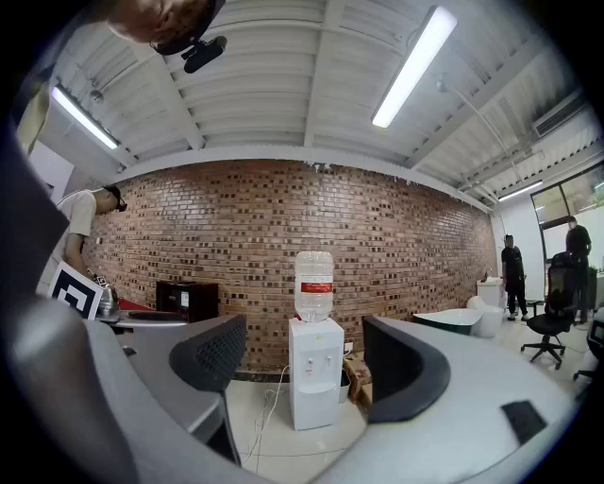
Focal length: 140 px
Operator: Point (399, 202) is it farther from camera than the dispenser at (317, 374)? Return a boolean.
Robot: true
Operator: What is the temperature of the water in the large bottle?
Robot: The photograph cannot show that.
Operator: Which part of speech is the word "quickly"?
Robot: It is an adverb.
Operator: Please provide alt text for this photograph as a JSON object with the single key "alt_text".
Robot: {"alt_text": "Wide-angle view of a room with a brick wall, a white water dispenser, and several people standing at the sides."}
Operator: Can you estimate how far point (283, 348) is from point (260, 354), in cm? Round it. Write numbers in words.
Robot: twenty-five centimetres
Operator: If you measured straight from point (399, 202) to point (230, 149) with a ruler, what would you get, in cm? Round it. Write numbers in words.
Robot: two hundred twenty-eight centimetres
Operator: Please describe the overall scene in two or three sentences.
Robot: The photograph is a wide-angle view of an indoor room with a brick wall, a pale ceiling and long bright lights. A white water dispenser stands near the centre, framed by the dark and grey parts of a gripper. People are visible on the left and right sides, and there are black office chairs at the right.
Operator: Let me check the distance from the dispenser at (317, 374) to point (218, 296). (Unit: cm) Round it. Write numbers in words.
Robot: one hundred nine centimetres
